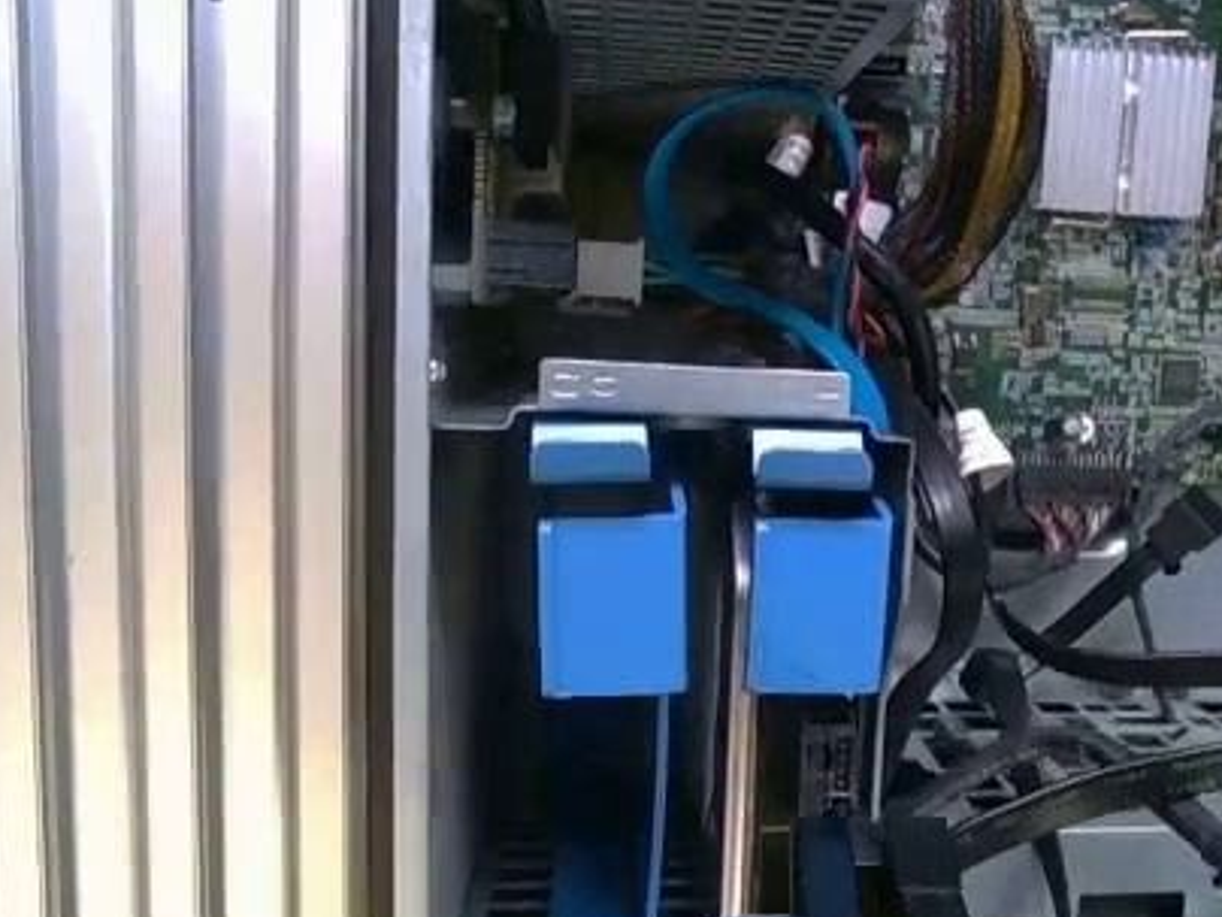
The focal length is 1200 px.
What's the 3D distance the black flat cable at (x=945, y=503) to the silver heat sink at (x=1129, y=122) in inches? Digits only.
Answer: 5.6
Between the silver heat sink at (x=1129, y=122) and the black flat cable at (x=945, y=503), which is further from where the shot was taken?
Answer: silver heat sink
